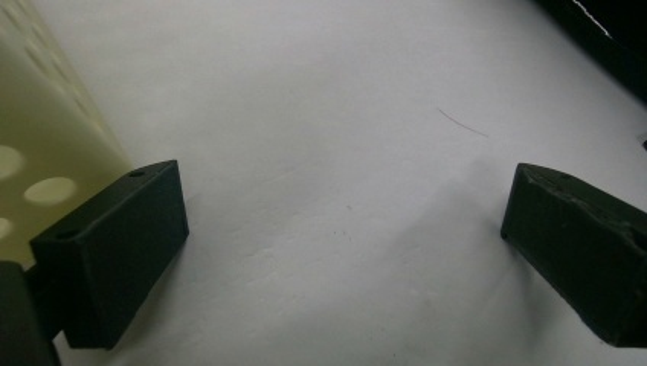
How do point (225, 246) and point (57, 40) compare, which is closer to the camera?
Point (225, 246)

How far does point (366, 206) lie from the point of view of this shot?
10.1 centimetres

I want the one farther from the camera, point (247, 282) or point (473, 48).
Point (473, 48)

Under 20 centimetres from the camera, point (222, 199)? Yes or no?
Yes

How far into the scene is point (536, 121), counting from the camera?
11.6 centimetres

